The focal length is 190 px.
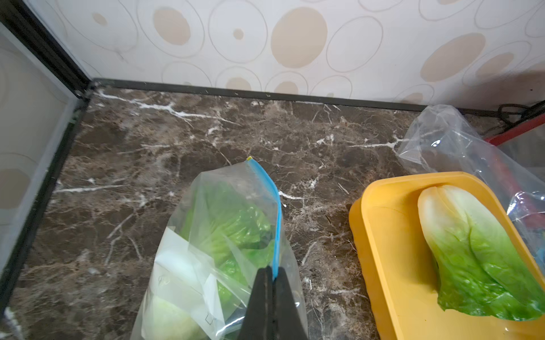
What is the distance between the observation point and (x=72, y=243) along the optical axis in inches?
10.59

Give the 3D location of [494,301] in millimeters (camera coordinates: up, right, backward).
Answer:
(-149, 271, -229)

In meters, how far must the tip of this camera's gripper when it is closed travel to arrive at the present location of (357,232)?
0.24

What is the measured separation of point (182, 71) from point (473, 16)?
0.55m

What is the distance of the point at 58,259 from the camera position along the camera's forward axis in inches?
10.23

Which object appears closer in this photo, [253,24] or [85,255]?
[85,255]

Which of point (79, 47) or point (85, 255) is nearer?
point (85, 255)

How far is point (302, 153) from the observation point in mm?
376

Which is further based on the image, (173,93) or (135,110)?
(173,93)

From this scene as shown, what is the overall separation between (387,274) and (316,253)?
0.12 m

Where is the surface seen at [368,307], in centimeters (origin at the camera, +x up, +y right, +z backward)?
(-19.7, 14.9, -29.0)

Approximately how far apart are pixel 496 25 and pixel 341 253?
0.48m

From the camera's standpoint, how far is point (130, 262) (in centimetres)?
27.0

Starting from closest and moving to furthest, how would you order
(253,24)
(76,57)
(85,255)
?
(85,255) < (253,24) < (76,57)

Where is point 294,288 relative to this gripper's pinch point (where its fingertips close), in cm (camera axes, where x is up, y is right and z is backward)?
(-11.1, 3.6, -18.1)

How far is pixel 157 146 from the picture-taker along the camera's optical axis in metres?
0.34

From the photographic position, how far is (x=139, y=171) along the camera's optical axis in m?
0.32

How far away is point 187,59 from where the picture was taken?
37.7 centimetres

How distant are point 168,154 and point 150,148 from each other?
3.3 centimetres

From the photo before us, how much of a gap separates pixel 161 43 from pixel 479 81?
70.7 cm

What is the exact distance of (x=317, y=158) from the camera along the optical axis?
37.7 centimetres

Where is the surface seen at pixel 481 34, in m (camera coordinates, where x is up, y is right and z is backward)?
(0.240, 0.400, -0.360)

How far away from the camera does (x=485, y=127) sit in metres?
0.48

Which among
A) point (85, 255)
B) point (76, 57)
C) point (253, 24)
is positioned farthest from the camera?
point (76, 57)

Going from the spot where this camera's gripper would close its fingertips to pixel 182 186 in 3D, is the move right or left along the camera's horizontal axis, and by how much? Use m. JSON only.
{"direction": "left", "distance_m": 0.147}

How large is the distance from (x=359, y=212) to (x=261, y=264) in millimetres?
165

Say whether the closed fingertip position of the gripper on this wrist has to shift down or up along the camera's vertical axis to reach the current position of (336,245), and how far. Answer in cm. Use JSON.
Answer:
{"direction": "down", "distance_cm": 6.9}
